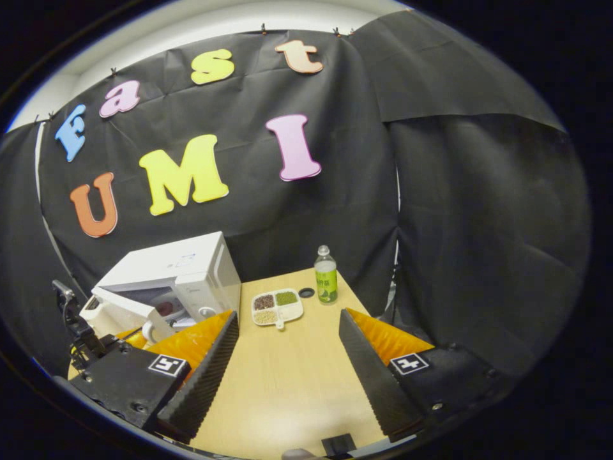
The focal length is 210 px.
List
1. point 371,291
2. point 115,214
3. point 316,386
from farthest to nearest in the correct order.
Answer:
point 371,291, point 115,214, point 316,386

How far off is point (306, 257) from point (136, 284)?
708mm

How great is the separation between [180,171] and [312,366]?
894mm

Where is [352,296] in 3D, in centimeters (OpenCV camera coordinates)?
(14.9, 23.4, 59.7)

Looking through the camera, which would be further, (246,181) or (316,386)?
(246,181)

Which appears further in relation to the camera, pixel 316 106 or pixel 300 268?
pixel 300 268

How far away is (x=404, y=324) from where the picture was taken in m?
1.071

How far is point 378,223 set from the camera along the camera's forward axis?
93.5 centimetres

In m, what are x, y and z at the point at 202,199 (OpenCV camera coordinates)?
(-0.428, -0.150, 0.756)

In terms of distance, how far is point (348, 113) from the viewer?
28.92 inches

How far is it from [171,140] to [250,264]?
72.6cm

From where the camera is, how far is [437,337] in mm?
741

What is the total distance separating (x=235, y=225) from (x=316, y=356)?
0.639 metres

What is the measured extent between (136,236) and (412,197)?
4.078 ft

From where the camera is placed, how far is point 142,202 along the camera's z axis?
0.651 m

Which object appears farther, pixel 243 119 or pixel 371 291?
pixel 371 291

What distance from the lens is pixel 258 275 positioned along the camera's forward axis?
908mm

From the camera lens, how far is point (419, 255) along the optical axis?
848mm

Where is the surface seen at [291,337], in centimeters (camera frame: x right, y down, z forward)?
(-3.2, 32.5, 47.8)

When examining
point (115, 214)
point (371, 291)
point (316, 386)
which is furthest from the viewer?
point (371, 291)

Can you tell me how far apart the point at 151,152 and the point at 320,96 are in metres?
0.759

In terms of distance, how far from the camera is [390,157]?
0.816m

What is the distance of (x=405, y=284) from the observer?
1021 mm
